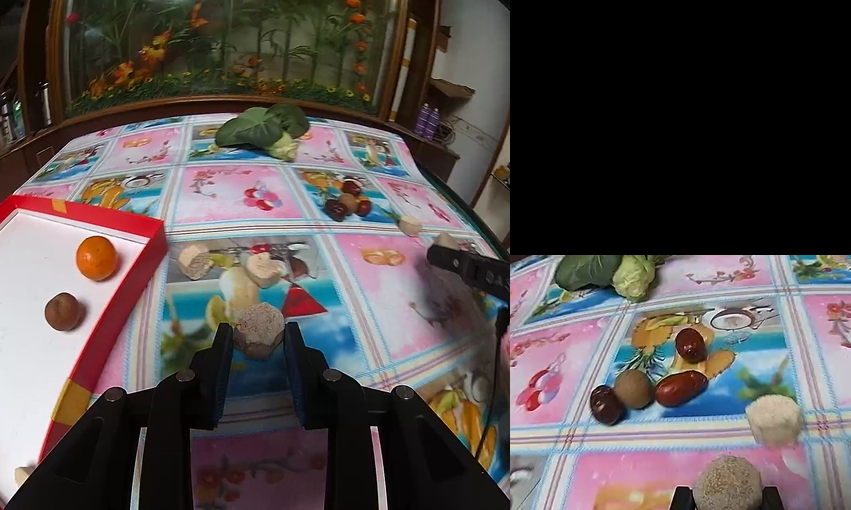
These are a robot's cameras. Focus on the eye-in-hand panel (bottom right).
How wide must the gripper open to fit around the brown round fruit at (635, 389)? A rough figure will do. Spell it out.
two centimetres
